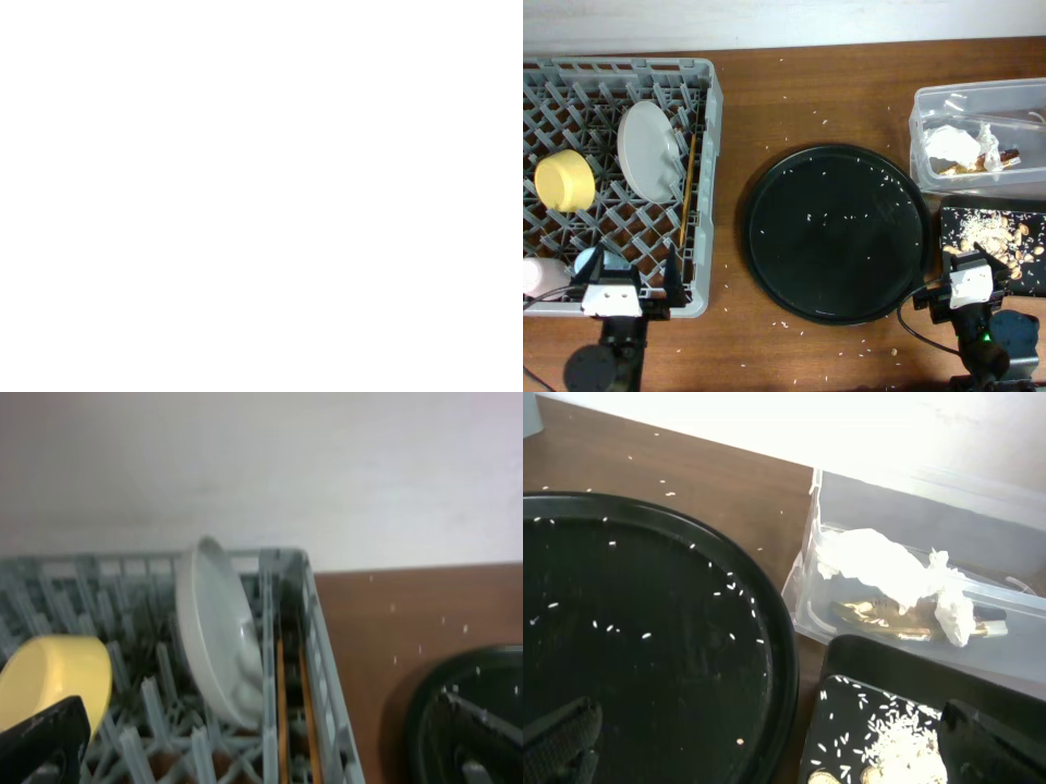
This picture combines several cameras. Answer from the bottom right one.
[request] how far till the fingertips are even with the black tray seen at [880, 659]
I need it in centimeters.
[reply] Around 15.3 cm forward.
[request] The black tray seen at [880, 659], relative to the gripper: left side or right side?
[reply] Confirmed: right.
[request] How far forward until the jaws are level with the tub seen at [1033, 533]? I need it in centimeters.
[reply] 32.2 cm in the pointing direction.
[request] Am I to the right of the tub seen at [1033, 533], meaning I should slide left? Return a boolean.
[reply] false
